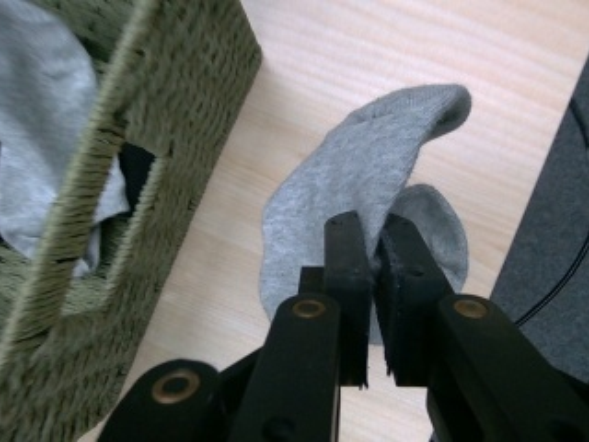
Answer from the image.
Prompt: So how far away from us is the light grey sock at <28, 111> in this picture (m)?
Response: Looks like 0.218 m.

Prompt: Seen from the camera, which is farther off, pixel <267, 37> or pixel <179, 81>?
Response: The more distant is pixel <267, 37>.

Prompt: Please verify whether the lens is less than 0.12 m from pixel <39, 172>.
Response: no

